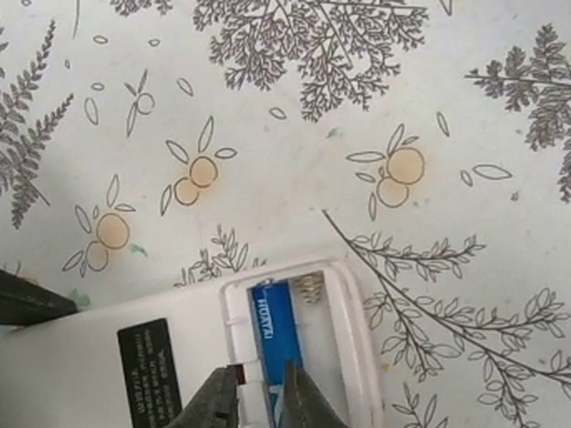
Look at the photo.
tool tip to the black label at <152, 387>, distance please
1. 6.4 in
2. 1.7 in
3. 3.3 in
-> 2
